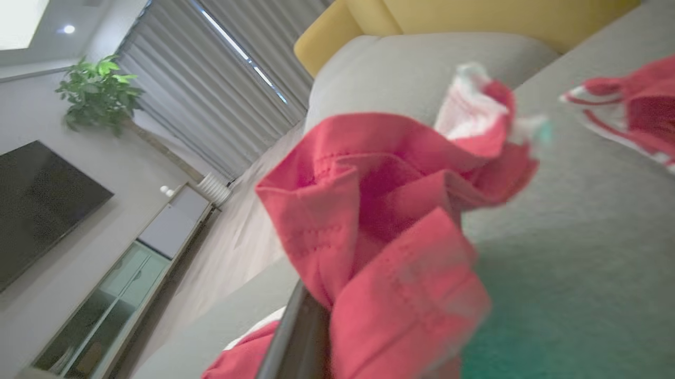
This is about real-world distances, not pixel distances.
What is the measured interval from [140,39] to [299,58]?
2071 mm

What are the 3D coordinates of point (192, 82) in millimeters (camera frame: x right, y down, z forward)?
(-1795, -1587, 3164)

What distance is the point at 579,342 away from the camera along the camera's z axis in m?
0.105

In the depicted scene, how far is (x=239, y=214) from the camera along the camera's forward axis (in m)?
2.311

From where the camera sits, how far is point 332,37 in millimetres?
2239

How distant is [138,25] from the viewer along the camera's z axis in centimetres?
280.5

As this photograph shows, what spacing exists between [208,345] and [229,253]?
1564 mm

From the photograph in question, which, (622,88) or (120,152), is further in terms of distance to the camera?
(120,152)

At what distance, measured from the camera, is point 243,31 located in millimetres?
2892

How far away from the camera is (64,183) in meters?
2.024

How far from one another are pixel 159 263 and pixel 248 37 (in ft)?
8.518

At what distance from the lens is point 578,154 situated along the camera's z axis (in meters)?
0.162

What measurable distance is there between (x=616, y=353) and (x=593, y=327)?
0.46 inches

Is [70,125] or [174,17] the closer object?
[70,125]

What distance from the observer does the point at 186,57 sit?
301.4cm

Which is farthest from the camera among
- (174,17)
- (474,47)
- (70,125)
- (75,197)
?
(174,17)

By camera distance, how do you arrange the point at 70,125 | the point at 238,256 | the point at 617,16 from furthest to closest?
the point at 70,125
the point at 238,256
the point at 617,16

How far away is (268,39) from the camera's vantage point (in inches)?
116.04

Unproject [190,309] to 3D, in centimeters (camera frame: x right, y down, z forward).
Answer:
(-90.8, 60.7, 157.8)

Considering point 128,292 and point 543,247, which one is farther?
point 128,292

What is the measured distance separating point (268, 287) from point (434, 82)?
1.417ft

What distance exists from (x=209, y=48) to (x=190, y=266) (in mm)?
2507

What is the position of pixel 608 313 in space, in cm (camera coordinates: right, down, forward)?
(11.5, 4.4, 10.5)
